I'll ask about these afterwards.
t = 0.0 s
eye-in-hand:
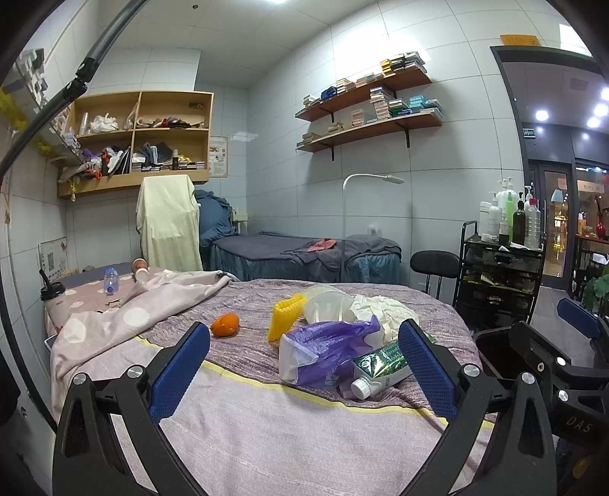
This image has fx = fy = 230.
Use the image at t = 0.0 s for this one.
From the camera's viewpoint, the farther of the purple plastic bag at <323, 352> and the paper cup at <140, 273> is the paper cup.
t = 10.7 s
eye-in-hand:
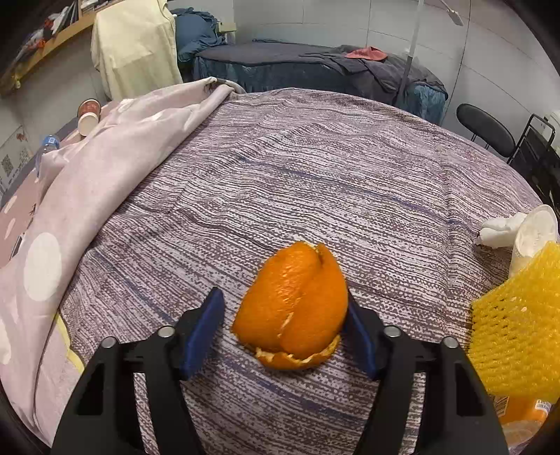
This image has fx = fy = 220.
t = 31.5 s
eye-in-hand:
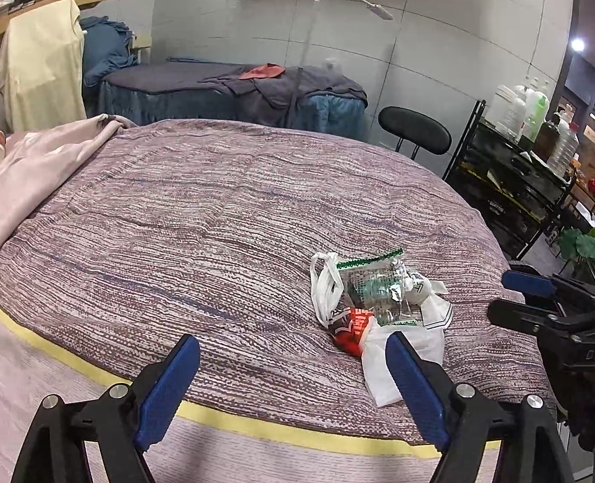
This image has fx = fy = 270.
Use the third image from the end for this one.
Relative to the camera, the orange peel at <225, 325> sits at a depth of 42 cm.
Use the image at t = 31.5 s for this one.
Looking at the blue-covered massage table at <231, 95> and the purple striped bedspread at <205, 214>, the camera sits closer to the purple striped bedspread.
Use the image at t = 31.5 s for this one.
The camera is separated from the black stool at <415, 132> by 94 cm.
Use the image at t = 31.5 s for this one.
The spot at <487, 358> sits 18 cm from the camera.
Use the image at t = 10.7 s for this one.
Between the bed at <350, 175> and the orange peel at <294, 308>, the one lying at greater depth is the bed.
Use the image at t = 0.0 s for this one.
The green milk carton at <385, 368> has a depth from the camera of 26 cm.
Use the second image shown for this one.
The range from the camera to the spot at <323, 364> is 10 cm.
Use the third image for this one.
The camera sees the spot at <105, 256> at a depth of 22 cm.
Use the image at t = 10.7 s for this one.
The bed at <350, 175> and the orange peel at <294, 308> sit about 14 cm from each other.
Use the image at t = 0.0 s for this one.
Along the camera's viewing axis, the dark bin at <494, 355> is 40 cm out.
